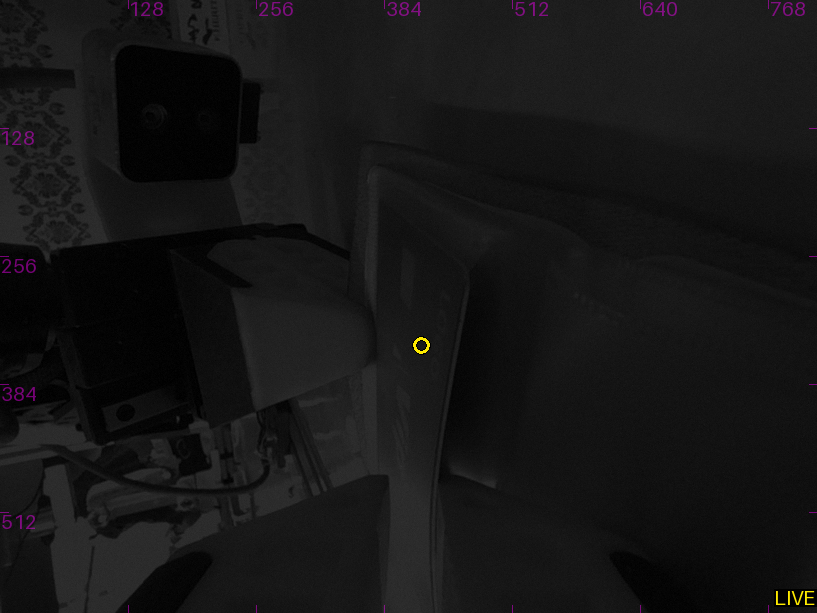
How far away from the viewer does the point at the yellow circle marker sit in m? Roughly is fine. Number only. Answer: 0.11
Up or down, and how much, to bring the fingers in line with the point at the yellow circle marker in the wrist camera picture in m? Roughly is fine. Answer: up: 0.02
